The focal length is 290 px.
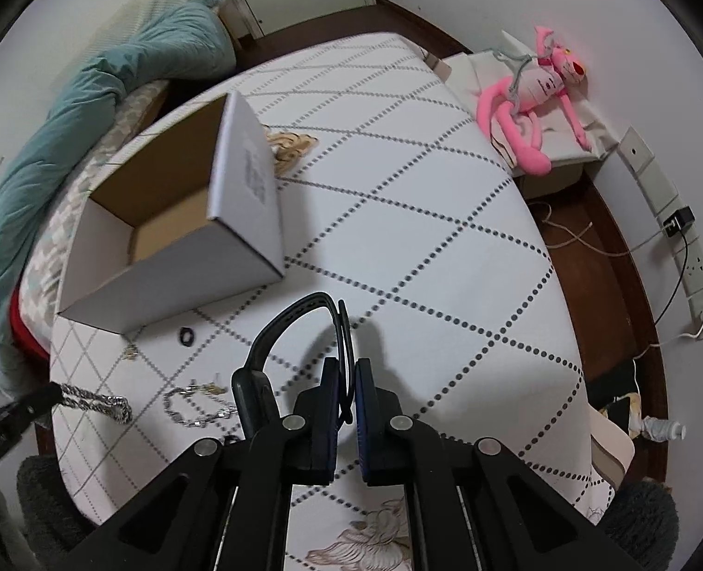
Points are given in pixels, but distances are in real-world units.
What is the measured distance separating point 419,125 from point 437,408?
196mm

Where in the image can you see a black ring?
[187, 337]

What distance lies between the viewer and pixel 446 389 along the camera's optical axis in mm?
132

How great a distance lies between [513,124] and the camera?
0.439m

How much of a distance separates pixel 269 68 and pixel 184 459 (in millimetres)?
413

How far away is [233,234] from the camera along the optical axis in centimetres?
11.9

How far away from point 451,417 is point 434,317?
0.175 ft

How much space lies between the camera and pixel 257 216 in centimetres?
14.7

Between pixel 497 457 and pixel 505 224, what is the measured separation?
136 mm

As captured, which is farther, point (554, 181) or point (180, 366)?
point (554, 181)

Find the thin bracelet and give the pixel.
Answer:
(195, 404)

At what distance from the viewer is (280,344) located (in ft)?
0.520

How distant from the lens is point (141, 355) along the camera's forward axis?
7.10 inches

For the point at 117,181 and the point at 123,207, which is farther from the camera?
the point at 123,207

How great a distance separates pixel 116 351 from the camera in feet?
0.621

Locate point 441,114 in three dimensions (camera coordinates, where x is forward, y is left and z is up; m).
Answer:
(0.193, -0.073, 0.139)

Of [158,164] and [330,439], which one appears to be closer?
[330,439]

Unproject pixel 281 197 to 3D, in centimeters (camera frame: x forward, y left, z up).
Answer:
(19.5, 5.0, 6.4)

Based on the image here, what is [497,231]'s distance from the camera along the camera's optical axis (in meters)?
0.152
